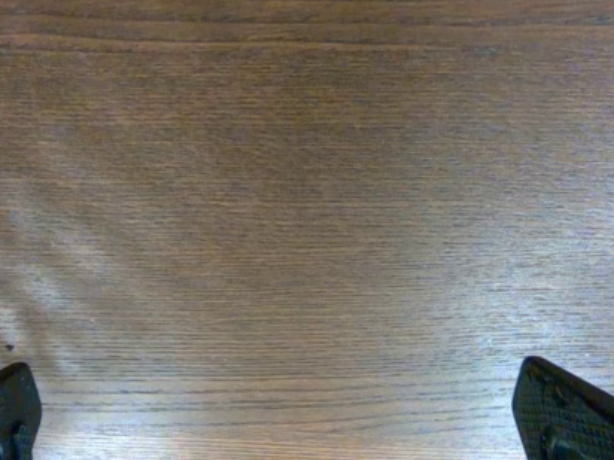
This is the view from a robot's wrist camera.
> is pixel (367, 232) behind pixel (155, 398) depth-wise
no
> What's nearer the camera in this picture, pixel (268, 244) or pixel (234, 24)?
pixel (234, 24)
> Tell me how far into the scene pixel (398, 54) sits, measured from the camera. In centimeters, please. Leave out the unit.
15.1
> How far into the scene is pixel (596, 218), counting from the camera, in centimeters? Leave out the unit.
17.6
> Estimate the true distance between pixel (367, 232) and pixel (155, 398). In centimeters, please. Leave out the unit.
12.4
